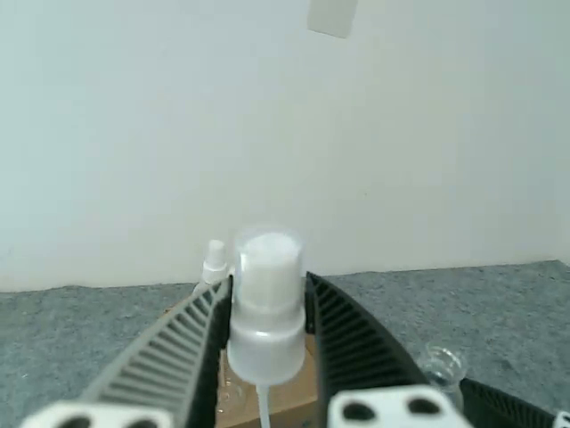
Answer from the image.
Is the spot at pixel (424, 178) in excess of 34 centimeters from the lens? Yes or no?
yes

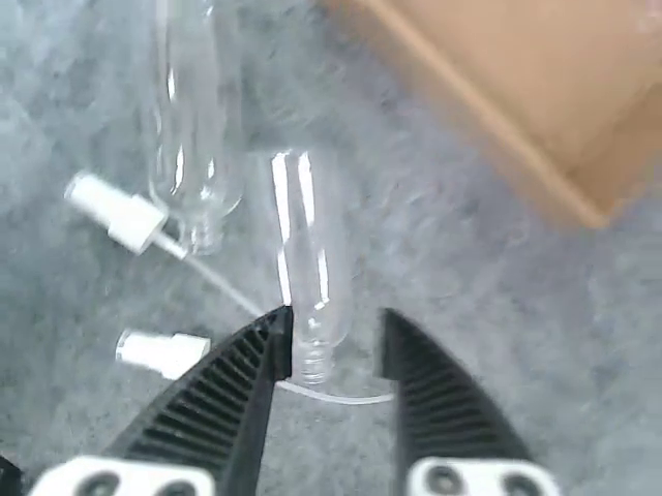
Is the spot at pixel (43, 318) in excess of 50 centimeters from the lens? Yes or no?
no

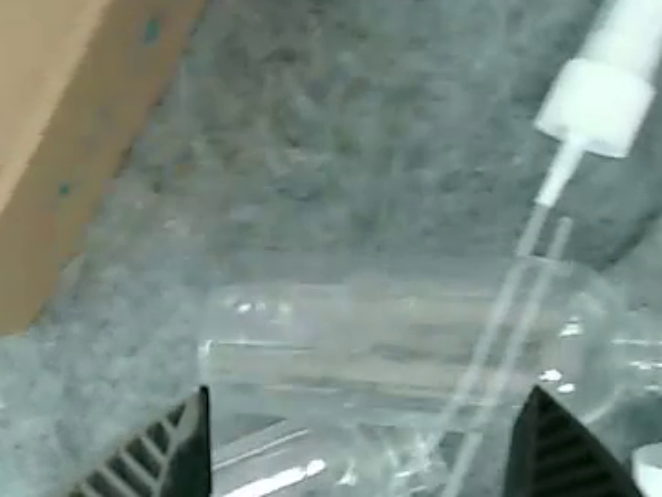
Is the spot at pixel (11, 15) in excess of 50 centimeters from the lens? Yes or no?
no

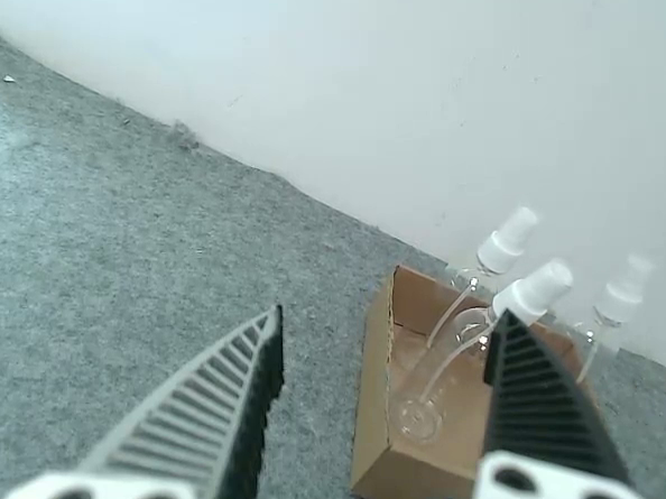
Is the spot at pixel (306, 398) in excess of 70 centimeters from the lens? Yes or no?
no

